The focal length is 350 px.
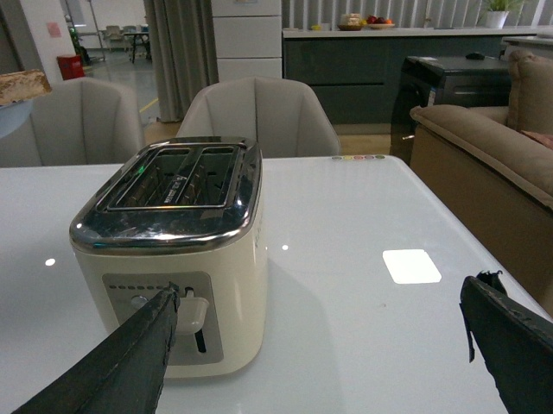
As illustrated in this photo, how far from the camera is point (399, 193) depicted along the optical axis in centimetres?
70.5

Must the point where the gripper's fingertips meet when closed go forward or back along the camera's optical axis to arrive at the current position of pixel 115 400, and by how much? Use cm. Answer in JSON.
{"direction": "back", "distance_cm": 3.2}

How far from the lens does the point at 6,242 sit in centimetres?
57.6

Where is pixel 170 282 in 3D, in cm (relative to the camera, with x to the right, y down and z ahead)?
(-8.1, 5.4, 26.1)

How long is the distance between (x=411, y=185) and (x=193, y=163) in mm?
520

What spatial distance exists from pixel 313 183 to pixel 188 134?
40.4 cm

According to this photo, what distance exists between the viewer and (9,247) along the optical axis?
564 mm

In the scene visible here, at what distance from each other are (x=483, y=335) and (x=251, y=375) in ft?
1.041

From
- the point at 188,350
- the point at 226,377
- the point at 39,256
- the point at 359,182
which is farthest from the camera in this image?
the point at 359,182

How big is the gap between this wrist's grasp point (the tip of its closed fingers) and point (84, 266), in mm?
229

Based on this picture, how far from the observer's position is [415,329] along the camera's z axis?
41.1cm

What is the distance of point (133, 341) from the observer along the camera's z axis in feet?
0.247

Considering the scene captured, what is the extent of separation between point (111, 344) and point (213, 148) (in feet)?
1.195

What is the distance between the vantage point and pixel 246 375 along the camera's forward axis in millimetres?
362

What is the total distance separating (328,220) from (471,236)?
0.239m

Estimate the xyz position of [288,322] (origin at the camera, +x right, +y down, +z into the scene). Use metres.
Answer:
(0.013, 0.137, 0.425)

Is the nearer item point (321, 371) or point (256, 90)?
point (321, 371)

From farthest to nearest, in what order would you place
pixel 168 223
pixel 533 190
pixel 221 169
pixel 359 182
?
1. pixel 533 190
2. pixel 359 182
3. pixel 221 169
4. pixel 168 223

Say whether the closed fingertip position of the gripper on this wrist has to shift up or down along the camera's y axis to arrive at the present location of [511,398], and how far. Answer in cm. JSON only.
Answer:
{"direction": "down", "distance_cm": 2.3}

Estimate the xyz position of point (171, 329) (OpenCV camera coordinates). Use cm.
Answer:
(-3.0, 3.3, 9.6)

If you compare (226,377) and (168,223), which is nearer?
(168,223)

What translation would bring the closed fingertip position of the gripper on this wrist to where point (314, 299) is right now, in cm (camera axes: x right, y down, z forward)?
(4.2, 9.5, 35.5)

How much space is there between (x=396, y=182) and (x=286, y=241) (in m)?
0.322

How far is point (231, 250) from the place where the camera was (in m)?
0.265

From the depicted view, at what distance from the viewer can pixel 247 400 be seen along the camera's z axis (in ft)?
1.112

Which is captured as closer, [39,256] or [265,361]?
[265,361]

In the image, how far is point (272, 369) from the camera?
36.9 centimetres
